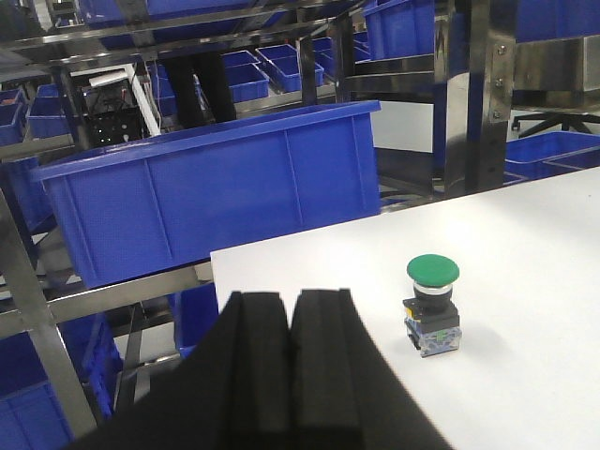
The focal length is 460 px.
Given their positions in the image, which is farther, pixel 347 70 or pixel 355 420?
pixel 347 70

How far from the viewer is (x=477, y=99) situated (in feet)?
2.396

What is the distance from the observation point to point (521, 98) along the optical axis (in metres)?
0.729

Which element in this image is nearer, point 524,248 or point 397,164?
point 524,248

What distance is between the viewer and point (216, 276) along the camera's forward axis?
512 mm

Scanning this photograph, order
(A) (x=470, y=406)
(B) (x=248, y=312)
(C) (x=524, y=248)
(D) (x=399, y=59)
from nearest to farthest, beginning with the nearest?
(B) (x=248, y=312) → (A) (x=470, y=406) → (C) (x=524, y=248) → (D) (x=399, y=59)

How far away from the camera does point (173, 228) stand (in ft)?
2.048

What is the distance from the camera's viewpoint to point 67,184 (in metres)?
0.580

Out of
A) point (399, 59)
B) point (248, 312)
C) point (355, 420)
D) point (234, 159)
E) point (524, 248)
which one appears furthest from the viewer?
point (399, 59)

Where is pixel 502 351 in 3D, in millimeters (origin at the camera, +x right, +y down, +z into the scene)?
(163, 113, 358)

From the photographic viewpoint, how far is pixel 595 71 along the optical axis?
0.613 meters

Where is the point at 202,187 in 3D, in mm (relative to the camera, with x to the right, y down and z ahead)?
(-117, -22, 621)

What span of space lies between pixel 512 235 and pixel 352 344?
478mm

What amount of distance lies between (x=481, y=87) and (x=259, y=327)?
72.4 cm

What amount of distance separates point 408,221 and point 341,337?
498 mm

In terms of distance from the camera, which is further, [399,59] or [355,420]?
[399,59]

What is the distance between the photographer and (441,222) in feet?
1.832

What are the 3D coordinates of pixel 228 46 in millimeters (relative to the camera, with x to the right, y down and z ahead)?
(-154, -398, 1173)

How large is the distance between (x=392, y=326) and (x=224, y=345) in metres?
0.333

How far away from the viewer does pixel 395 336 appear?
0.386 meters

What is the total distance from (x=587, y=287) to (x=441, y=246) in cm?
14.0

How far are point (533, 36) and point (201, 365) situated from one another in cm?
88.2

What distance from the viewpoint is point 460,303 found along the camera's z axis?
16.27 inches
